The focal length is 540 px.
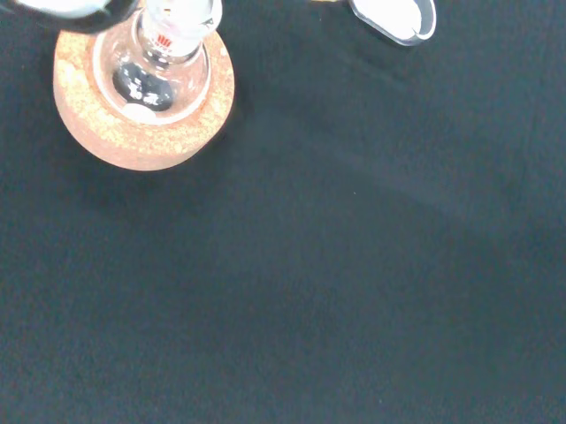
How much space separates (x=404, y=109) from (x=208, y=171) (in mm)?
134

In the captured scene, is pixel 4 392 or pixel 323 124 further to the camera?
pixel 323 124

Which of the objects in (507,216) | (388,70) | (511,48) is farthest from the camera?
(511,48)

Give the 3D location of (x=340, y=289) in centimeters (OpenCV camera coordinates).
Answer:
(3.1, 4.2, 29.8)

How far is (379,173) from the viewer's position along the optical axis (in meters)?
0.320

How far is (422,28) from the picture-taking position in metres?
0.339

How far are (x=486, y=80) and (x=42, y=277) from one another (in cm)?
29.8

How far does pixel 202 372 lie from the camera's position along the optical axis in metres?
0.260

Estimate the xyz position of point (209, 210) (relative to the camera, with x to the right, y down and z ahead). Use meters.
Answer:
(-0.039, -0.001, 0.273)

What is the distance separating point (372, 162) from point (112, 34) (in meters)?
0.160

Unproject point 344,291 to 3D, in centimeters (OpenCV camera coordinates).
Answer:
(3.3, 4.3, 29.9)

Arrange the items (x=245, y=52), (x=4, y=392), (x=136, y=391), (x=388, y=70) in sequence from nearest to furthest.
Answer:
(x=4, y=392), (x=136, y=391), (x=245, y=52), (x=388, y=70)

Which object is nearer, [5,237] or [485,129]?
[5,237]

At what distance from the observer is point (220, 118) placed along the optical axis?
24.9 centimetres

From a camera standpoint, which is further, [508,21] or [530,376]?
[508,21]

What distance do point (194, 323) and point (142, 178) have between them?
0.074 metres

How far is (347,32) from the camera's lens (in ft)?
1.063

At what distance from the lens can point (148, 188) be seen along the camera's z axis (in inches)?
10.30

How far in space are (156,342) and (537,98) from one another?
1.003 feet

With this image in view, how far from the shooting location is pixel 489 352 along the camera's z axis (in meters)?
0.334

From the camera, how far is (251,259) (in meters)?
0.279

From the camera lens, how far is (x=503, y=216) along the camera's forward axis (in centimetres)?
35.5

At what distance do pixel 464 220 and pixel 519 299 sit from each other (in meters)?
0.064
